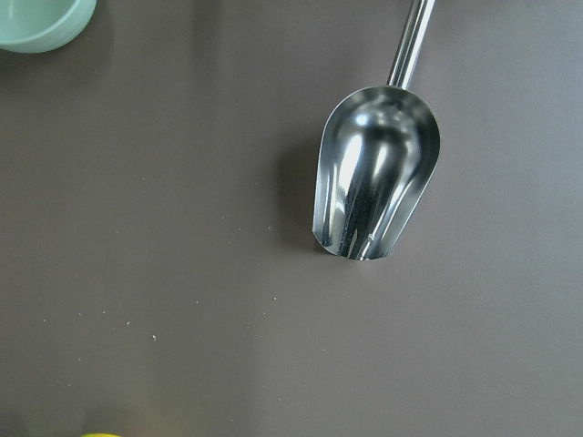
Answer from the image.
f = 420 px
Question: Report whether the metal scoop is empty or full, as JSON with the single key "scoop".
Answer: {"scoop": "empty"}

Question: Where along the depth axis is the metal scoop at [373, 182], counting from the camera in inches? Format: JSON
Answer: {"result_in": 14}

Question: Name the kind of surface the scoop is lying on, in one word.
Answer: Table

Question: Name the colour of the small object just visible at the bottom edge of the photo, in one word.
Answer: Yellow

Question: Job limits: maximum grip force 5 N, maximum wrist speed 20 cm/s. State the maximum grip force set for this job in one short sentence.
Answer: The maximum grip force is 5 N.

